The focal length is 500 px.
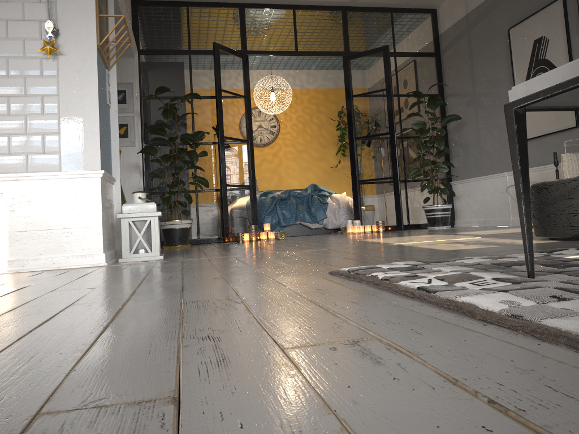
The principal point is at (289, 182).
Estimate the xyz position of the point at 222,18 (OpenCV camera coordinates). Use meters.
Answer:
(-0.84, -2.06, 6.28)

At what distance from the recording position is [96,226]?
10.2ft

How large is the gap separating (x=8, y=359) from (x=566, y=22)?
512 cm

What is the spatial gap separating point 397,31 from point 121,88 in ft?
12.0

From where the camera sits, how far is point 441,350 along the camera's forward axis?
0.71 meters

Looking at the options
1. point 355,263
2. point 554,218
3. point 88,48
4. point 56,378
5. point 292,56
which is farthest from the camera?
point 292,56

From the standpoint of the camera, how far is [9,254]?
9.87 ft

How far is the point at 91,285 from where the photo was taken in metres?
1.96

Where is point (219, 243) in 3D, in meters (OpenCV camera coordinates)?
(-0.81, 0.70, 5.73)

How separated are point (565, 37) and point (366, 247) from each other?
2995 millimetres

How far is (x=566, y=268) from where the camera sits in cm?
140

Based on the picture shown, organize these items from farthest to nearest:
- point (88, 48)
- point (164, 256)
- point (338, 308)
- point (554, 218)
point (164, 256) → point (88, 48) → point (554, 218) → point (338, 308)

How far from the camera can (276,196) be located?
6.67 m

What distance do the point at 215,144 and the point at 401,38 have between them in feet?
9.56

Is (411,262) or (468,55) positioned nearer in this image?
(411,262)

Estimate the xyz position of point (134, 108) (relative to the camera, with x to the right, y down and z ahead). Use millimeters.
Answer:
(-1796, -867, 5808)

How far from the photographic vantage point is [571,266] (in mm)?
1432

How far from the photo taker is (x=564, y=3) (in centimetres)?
460

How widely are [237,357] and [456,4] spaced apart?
21.7 ft

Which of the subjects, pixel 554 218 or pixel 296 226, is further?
pixel 296 226

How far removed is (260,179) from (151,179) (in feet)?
11.9

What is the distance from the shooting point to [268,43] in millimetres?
6370
